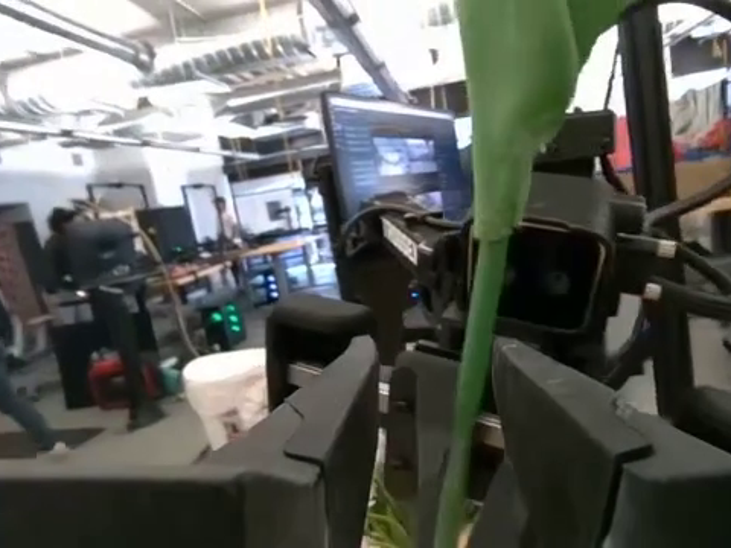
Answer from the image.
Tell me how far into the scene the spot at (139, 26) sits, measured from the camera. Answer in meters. 3.821m.
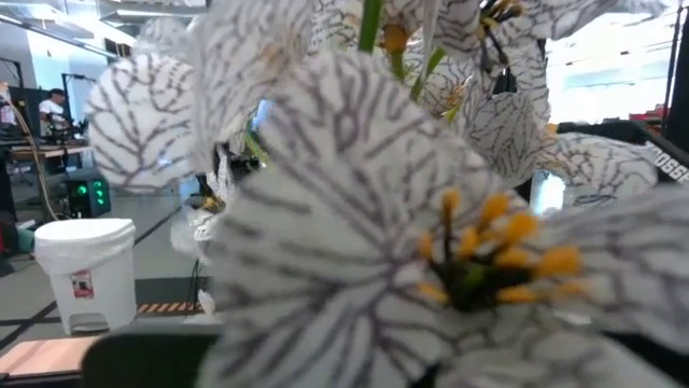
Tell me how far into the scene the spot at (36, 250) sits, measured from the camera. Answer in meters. 1.780m.
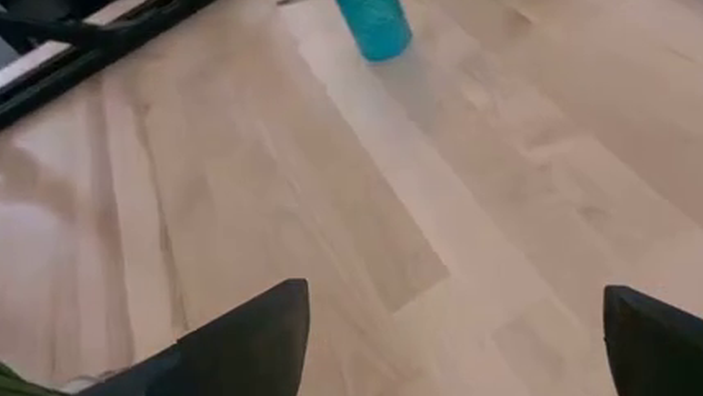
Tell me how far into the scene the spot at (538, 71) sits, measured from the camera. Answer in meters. 0.423m.
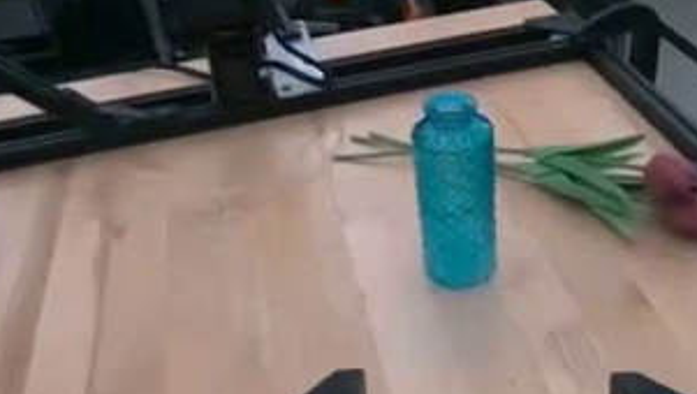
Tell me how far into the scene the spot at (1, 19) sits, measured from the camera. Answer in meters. 2.794m.
